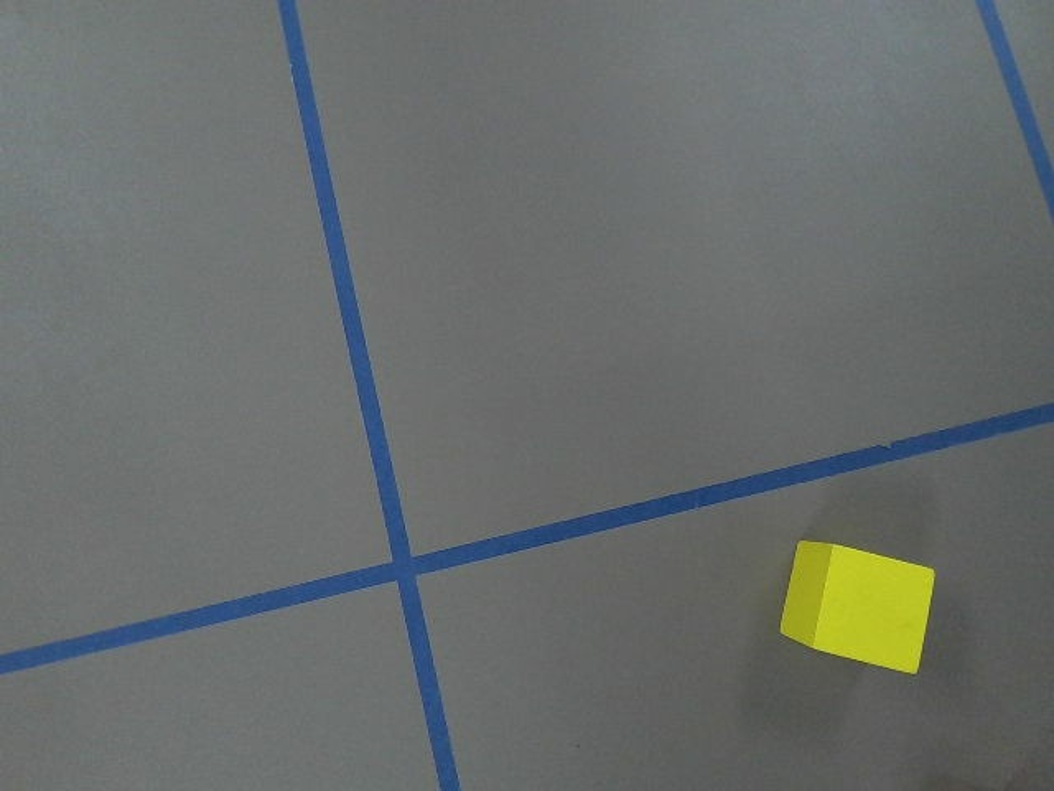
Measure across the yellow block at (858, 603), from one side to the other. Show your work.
Actual size ≈ 4.9 cm
Opposite edges: (845, 657), (870, 555)
Size in pixels = √((870 − 845)² + (657 − 555)²) = 105 px
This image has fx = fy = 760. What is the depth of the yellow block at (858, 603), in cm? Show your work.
Depth = focal length × actual size / size in pixels = 760 × 4.9 / 105 = 35.5 cm
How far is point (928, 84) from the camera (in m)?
0.440
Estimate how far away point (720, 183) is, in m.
0.433
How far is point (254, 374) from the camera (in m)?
0.422
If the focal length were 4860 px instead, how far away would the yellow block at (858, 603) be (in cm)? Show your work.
Depth = focal length × actual size / size in pixels = 4860 × 4.9 / 105 = 226.8 cm
